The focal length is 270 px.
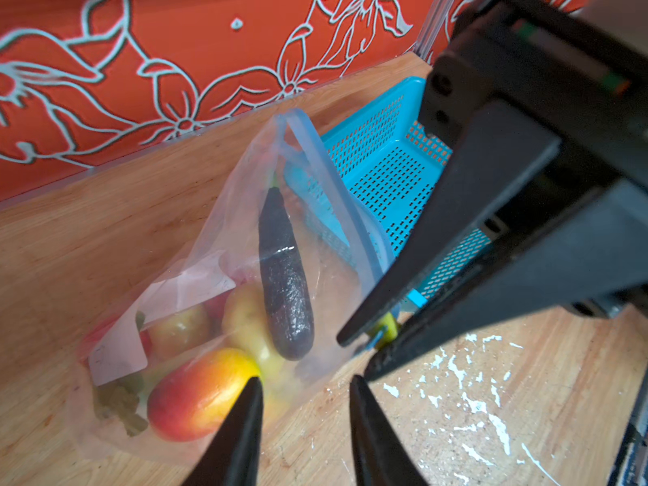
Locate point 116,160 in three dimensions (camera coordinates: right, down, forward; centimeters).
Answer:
(-34.3, -12.8, 42.0)

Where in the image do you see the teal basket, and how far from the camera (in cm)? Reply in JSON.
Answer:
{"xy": [384, 169], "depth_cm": 51.6}

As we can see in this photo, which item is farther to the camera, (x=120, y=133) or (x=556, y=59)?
(x=120, y=133)

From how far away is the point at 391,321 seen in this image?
9.8 cm

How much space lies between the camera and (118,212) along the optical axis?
368 mm

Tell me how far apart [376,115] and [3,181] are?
54.6 centimetres

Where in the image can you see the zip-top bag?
(220,235)

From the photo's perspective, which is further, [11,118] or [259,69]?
[259,69]

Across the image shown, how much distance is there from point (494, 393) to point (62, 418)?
0.50 meters

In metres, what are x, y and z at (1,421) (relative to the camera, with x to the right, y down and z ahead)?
(-0.316, 0.164, 0.249)

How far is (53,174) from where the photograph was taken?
37.4 cm

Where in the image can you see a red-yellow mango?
(200,399)

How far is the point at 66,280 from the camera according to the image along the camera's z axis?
31.4cm

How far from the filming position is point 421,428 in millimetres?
337

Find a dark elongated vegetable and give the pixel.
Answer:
(285, 290)

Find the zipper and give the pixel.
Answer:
[331, 177]

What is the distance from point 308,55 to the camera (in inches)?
21.60

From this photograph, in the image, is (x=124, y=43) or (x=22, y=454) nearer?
(x=22, y=454)

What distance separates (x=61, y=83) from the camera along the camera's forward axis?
312 millimetres

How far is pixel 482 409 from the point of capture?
362 mm

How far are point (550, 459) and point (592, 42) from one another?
45.2 cm

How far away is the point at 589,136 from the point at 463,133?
0.03m
